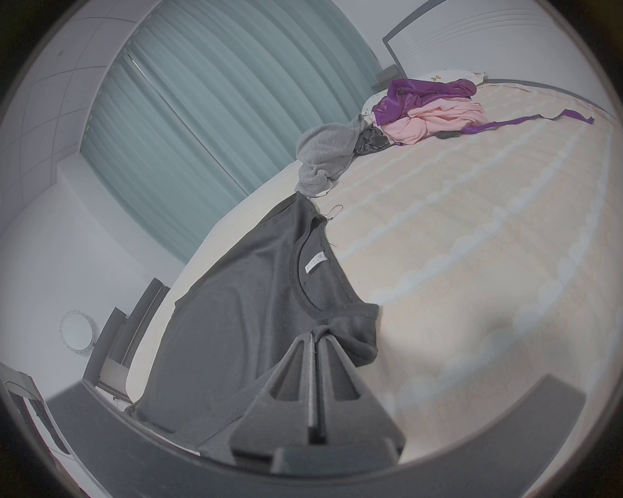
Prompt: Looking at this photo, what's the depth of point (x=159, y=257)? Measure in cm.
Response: 189.7

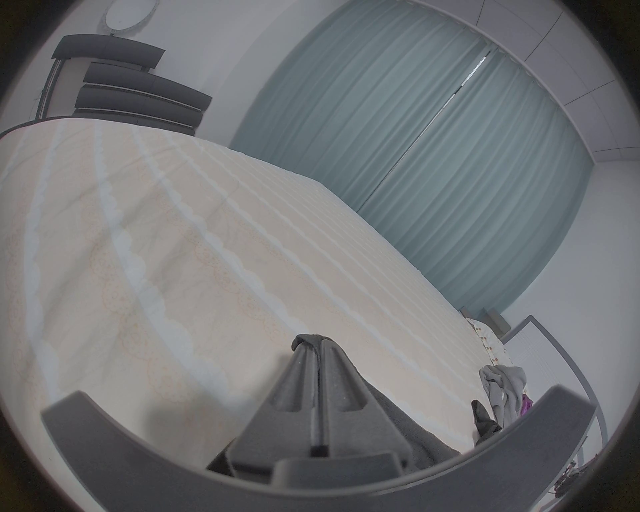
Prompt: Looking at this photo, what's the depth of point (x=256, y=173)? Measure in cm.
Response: 40.6

